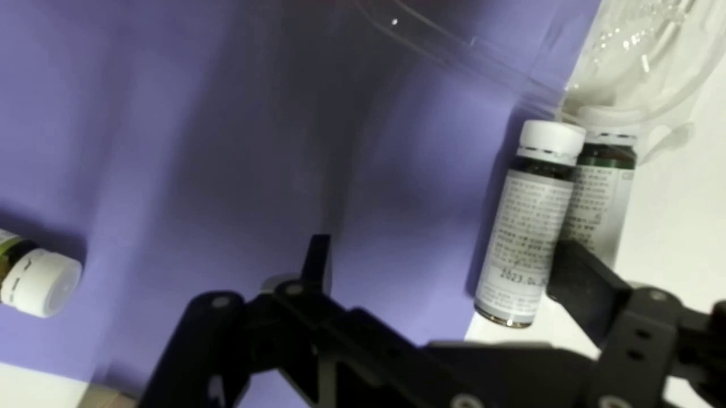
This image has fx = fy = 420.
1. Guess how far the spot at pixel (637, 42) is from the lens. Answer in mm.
The depth is 166 mm.
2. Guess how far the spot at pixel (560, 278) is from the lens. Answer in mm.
The depth is 153 mm.
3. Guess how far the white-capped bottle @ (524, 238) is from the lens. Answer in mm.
The depth is 159 mm.
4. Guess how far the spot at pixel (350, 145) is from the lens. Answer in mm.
The depth is 165 mm.
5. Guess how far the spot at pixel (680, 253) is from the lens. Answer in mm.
The depth is 187 mm.
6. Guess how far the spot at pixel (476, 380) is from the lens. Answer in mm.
The depth is 83 mm.
